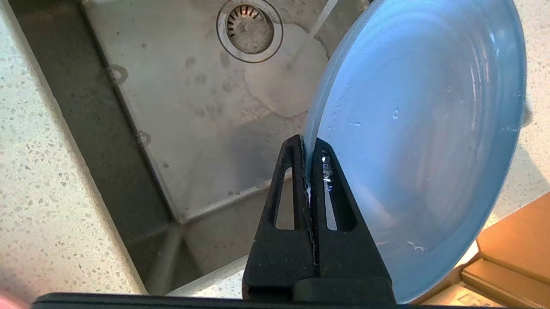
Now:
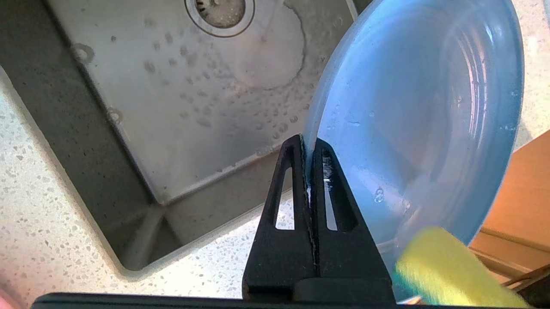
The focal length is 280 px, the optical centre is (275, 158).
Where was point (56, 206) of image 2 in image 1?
[90, 230]
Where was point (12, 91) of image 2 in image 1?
[61, 120]
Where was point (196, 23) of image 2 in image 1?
[224, 47]
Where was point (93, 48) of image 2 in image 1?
[127, 69]
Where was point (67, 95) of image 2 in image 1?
[103, 117]
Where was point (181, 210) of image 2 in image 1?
[201, 231]
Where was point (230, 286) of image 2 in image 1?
out of view
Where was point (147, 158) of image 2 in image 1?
[169, 176]
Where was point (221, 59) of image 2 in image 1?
[247, 83]
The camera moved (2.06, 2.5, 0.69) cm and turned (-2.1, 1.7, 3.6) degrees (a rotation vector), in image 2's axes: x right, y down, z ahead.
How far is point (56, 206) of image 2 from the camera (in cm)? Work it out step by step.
In image 1: (90, 230)
Lens distortion: small
With the camera's turn undone = (90, 230) rotated by (2.1, -1.7, -3.6) degrees = (84, 232)
Shift in x = 84 - 56 = 28 px
Pixels from centre = 84 - 275 = -191 px
Depth = (focal length · move right - pixels from centre · move ahead) / shift = (280 · 2.06 - (-191) · 0.69) / 28 = (576.8 - (-131.79)) / 28 = 708.59 / 28 = 25.3 cm
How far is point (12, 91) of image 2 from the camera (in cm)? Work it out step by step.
In image 1: (61, 120)
Lens distortion: small
With the camera's turn undone = (61, 120) rotated by (2.1, -1.7, -3.6) degrees = (44, 123)
Shift in x = 44 - 12 = 32 px
Pixels from centre = 44 - 275 = -231 px
Depth = (focal length · move right - pixels from centre · move ahead) / shift = (280 · 2.06 - (-231) · 0.69) / 32 = (576.8 - (-159.39)) / 32 = 736.19 / 32 = 23.0 cm
